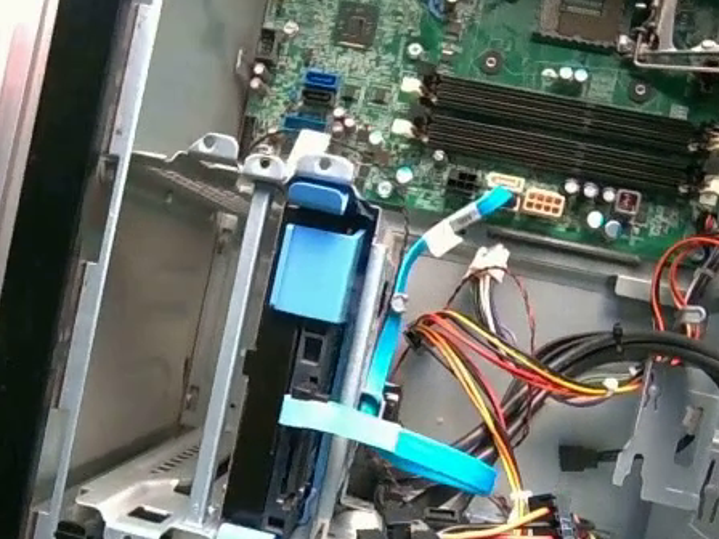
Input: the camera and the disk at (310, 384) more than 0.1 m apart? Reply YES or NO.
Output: YES
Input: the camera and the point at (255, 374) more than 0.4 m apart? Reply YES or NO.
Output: NO
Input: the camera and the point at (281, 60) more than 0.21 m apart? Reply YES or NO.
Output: YES
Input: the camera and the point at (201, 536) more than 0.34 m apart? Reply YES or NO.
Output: NO
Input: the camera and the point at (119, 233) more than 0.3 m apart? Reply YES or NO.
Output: NO
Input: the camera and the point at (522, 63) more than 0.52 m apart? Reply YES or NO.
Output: NO
